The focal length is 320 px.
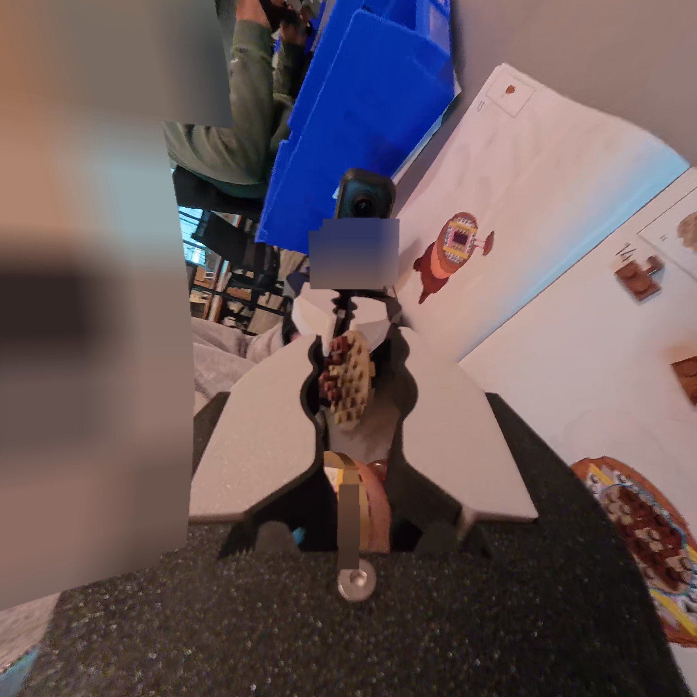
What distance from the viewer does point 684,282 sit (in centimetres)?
11.7

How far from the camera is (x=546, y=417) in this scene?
14.9 cm

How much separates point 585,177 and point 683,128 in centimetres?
3.5

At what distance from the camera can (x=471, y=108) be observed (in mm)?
268

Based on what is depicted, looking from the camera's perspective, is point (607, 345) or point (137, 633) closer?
point (137, 633)

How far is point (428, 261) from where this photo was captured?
0.27 meters

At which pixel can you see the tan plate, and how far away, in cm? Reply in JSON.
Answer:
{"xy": [348, 381], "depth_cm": 14.7}

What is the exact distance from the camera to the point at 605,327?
0.451 ft

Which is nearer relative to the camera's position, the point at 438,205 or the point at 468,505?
the point at 468,505

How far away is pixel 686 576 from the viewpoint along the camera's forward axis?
9.7 centimetres

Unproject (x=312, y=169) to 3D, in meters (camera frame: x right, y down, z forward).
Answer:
(-0.037, -0.189, 0.348)

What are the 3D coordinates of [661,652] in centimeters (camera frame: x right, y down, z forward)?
(4.5, 4.3, 4.2)

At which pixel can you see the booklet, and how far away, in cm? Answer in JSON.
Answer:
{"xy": [535, 383], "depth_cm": 15.8}

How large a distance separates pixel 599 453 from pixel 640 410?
0.076ft

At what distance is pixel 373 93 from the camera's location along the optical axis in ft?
0.92

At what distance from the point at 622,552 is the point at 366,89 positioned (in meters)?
0.34

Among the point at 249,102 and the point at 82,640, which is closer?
the point at 82,640

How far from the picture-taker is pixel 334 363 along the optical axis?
0.15 metres
